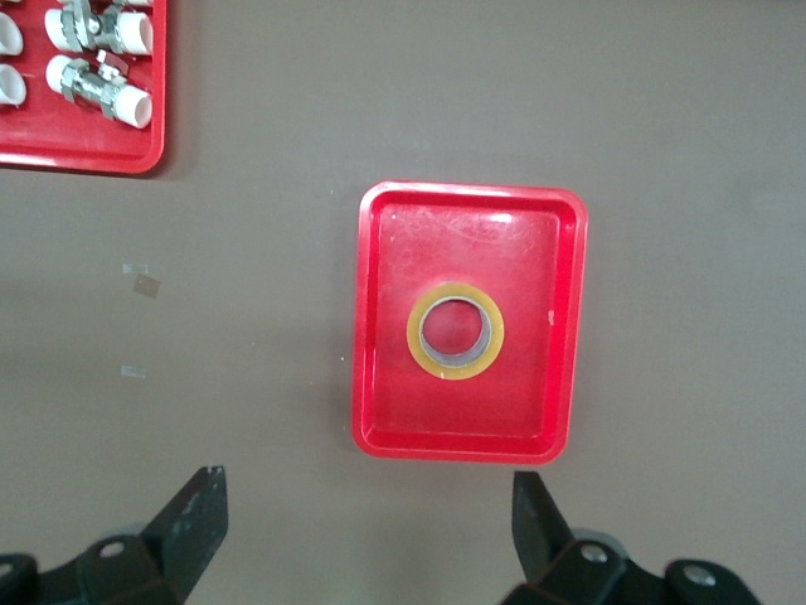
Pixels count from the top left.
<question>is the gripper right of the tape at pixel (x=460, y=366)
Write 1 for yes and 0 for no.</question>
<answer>0</answer>
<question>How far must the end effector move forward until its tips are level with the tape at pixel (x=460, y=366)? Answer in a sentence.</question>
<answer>It's 39.1 cm.</answer>
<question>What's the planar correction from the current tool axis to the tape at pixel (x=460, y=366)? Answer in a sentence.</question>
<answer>Move the gripper 7.6 cm to the right and 5.6 cm down.</answer>
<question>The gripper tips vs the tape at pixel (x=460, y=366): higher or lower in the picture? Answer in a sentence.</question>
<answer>The gripper tips are lower in the picture.</answer>
